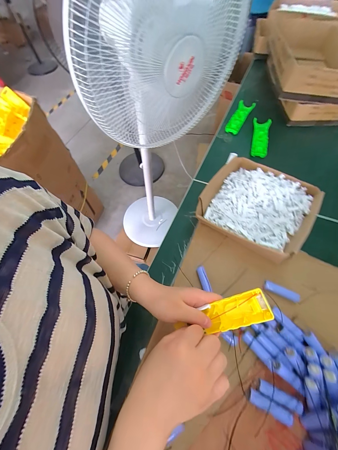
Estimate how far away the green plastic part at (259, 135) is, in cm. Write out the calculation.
Edges: (256, 118), (253, 157)
Actual span ≈ 12.8 cm
Apparent span = √((256 − 253)² + (157 − 118)²) = 39 px
Focal length ≈ 190 px
Distance from the camera = focal length × actual span / apparent span = 190 × 12.8 / 39 = 62.4 cm
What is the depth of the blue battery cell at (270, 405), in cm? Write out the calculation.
Edges: (249, 394), (293, 422)
Actual span ≈ 8.3 cm
Apparent span = √((293 − 249)² + (422 − 394)²) = 52 px
Distance from the camera = focal length × actual span / apparent span = 190 × 8.3 / 52 = 30.3 cm
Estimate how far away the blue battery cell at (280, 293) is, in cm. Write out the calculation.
Edges: (264, 283), (300, 299)
Actual span ≈ 8.2 cm
Apparent span = √((300 − 264)² + (299 − 283)²) = 39 px
Distance from the camera = focal length × actual span / apparent span = 190 × 8.2 / 39 = 39.9 cm
